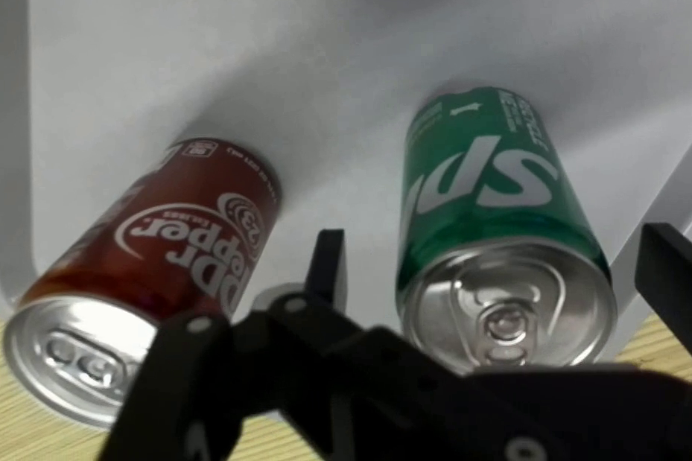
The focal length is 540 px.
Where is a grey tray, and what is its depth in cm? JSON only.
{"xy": [267, 35], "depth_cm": 21.1}
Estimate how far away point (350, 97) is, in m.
0.221
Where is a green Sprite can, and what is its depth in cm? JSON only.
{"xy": [502, 292], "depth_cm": 13.6}
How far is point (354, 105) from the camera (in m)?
0.223
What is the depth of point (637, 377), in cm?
9.1
